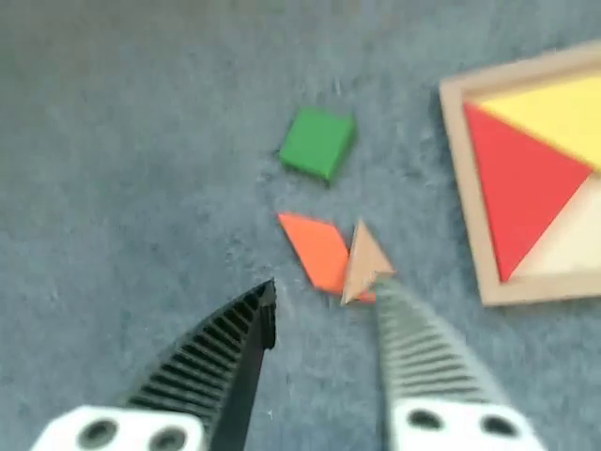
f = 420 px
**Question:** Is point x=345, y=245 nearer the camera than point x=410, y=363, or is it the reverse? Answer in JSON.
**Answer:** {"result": "point x=410, y=363"}

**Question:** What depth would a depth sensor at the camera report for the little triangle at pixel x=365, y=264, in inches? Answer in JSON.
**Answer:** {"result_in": 8.5}

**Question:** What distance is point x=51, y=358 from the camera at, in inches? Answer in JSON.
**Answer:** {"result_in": 12.0}

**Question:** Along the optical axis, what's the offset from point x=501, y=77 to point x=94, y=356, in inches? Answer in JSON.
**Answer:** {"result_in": 2.8}

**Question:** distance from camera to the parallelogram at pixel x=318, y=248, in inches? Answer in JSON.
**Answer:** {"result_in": 9.2}

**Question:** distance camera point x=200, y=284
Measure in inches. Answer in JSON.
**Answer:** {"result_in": 10.5}

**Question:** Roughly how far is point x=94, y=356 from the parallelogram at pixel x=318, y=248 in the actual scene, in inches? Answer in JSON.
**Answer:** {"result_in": 7.0}

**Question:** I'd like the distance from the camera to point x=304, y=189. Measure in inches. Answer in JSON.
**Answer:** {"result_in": 9.9}

